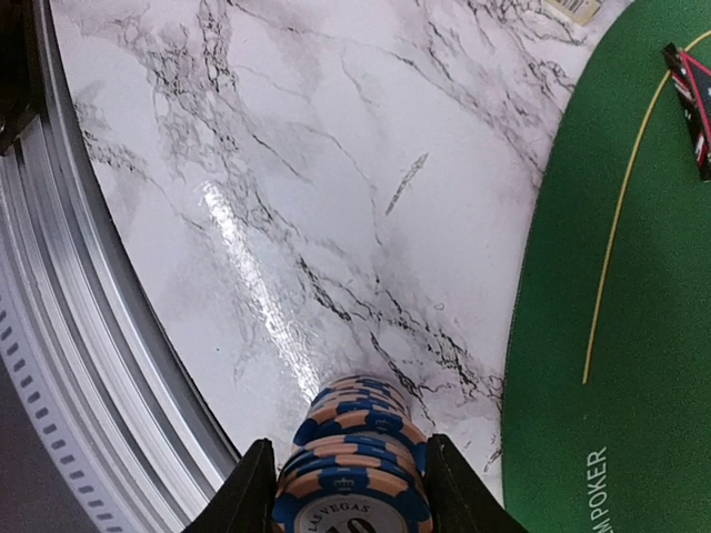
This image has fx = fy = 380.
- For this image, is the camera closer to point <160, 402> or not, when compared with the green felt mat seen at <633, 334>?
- Nope.
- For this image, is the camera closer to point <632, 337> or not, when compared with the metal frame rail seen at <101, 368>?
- Yep.
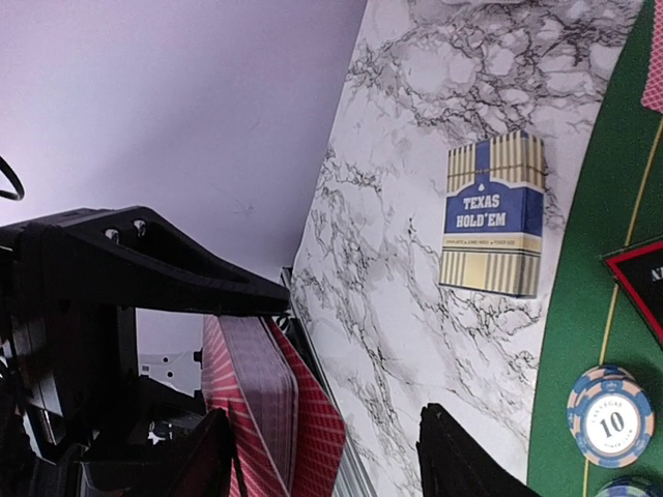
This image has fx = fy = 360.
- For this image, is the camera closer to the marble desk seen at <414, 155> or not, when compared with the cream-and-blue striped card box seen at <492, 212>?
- Nope.
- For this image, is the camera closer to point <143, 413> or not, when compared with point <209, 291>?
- Nope.
